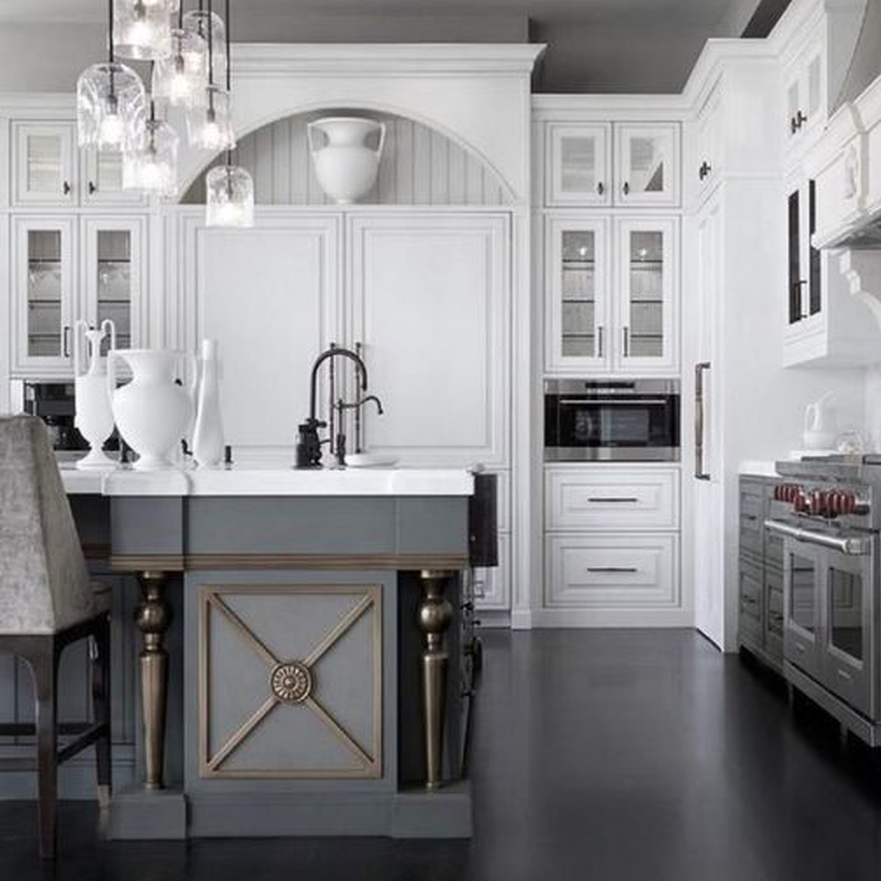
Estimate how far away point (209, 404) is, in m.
3.846
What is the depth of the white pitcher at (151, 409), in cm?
348.2
